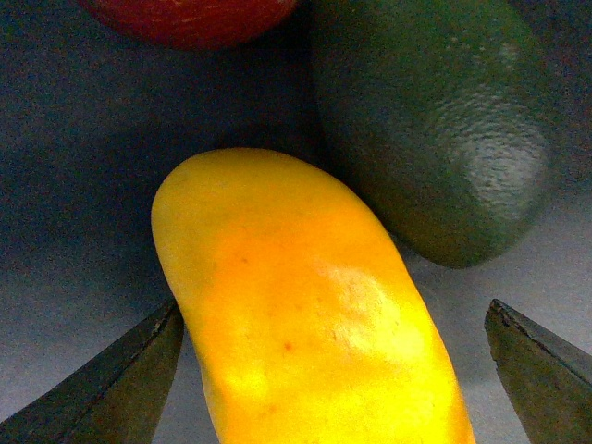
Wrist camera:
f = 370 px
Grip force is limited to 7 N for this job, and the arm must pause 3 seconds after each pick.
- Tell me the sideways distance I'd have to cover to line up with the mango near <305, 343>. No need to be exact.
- left 6 millimeters
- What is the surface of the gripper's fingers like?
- Ridged, with rows of grooves
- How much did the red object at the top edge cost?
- I can't tell its price from the photo.
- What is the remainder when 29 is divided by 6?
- The remainder is 5, because 6 times 4 is 24 and 29 minus 24 is 5.
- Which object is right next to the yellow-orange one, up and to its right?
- The dark green rounded object
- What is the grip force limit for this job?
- The grip force limit is 7 N.
